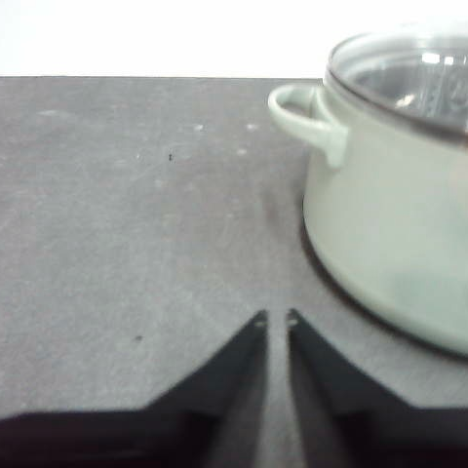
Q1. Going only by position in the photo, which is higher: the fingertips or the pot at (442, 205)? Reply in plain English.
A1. In the photo, the pot at (442, 205) appears higher than the fingertips.

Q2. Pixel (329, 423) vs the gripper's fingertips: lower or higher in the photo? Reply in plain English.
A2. Pixel (329, 423) is lower in the photo.

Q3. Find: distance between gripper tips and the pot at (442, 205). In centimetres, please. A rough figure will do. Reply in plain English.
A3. The distance separating the pot from the fingertips is 12 cm.

